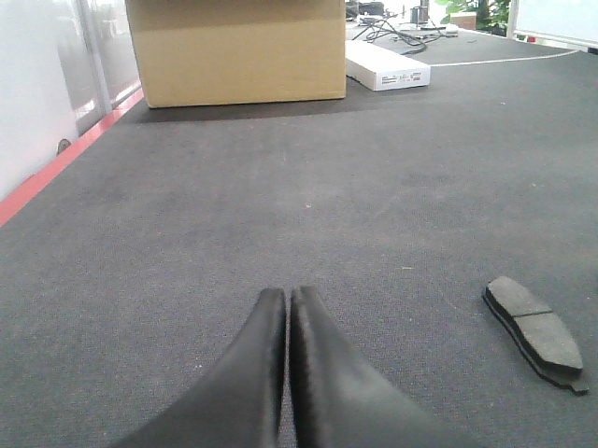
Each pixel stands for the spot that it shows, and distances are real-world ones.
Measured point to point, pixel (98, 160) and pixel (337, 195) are 42 cm apart.
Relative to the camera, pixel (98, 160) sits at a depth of 76 cm.
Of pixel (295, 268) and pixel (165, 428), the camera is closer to pixel (165, 428).
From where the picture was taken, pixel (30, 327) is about 38 cm away.
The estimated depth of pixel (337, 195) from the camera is 58 cm.
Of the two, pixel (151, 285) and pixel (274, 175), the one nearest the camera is pixel (151, 285).
